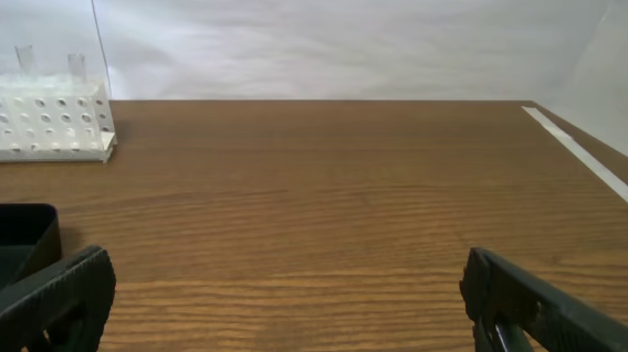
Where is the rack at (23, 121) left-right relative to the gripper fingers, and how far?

32.2 cm to the left to line up with the rack at (23, 121).

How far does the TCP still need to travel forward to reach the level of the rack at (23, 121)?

About 27.7 cm along the axis.

